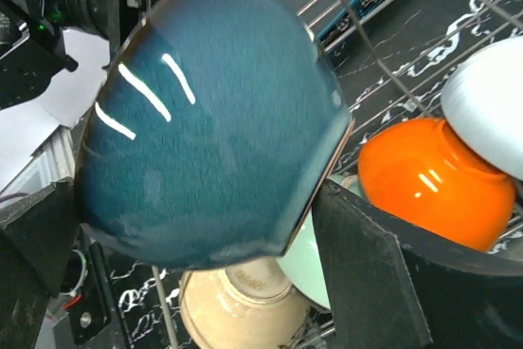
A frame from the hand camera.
- remaining stroke from the fingertips to the orange bowl @ (430, 182): 72 millimetres
- distance from fingertips to the dark blue bowl @ (218, 129): 38 millimetres
- left or right from the fingertips to the orange bowl @ (430, 182): right
